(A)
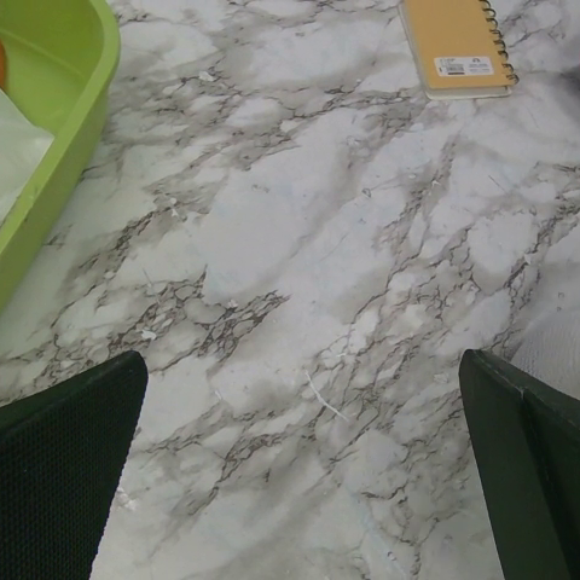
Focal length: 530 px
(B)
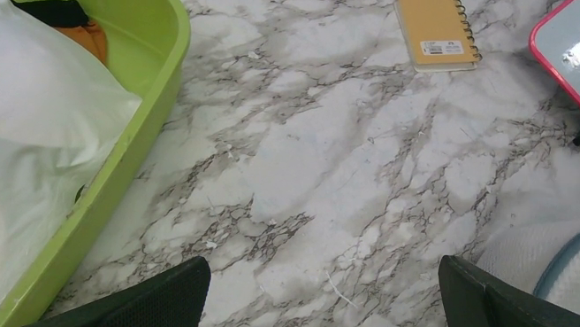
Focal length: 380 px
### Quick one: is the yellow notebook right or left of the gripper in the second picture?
right

